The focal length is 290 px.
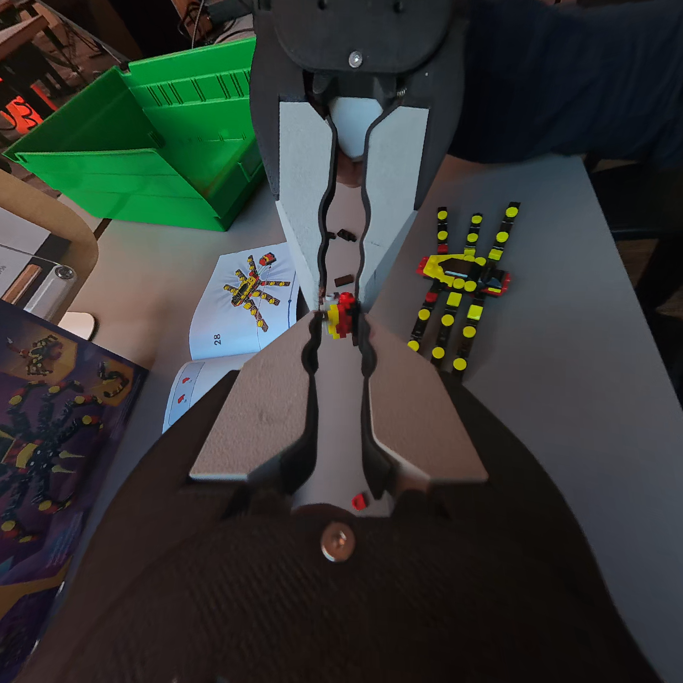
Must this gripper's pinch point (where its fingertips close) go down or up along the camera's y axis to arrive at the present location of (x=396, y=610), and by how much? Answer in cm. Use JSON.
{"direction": "down", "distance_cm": 5.5}

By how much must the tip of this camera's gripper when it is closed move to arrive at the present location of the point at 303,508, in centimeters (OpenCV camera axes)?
(-2.4, 12.1, 3.0)

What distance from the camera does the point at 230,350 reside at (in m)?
0.251

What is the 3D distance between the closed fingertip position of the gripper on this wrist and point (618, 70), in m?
0.280

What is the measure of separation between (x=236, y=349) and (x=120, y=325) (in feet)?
0.512

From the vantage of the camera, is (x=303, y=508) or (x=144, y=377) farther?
(x=144, y=377)

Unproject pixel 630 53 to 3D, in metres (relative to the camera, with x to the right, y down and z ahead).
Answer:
(0.206, -0.206, 0.205)

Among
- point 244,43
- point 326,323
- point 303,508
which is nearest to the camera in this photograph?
point 326,323

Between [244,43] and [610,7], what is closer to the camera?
[610,7]

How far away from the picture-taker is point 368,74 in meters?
0.122

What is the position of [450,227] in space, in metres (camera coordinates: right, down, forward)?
(0.100, -0.105, 0.263)

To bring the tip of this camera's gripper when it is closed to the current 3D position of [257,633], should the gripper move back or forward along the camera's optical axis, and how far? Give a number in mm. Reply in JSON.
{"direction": "back", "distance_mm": 112}

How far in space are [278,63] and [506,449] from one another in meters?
0.171

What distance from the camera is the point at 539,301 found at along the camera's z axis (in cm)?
21.0

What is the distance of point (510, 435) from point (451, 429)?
14 millimetres

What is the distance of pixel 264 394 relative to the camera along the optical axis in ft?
0.280

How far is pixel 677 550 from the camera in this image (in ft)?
0.446

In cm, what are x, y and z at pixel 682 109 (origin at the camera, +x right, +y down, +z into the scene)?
(25.9, -17.7, 21.8)

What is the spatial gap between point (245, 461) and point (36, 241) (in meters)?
0.326

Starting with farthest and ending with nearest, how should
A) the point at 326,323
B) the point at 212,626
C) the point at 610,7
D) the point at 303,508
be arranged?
the point at 610,7 → the point at 303,508 → the point at 326,323 → the point at 212,626

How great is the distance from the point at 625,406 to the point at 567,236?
13.7cm

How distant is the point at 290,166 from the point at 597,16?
0.848 feet

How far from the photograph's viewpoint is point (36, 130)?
0.366 metres

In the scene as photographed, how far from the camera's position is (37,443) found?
0.182 m

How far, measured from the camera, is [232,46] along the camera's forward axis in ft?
1.122

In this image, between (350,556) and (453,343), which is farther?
(453,343)

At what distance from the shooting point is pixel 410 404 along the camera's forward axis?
0.082 meters
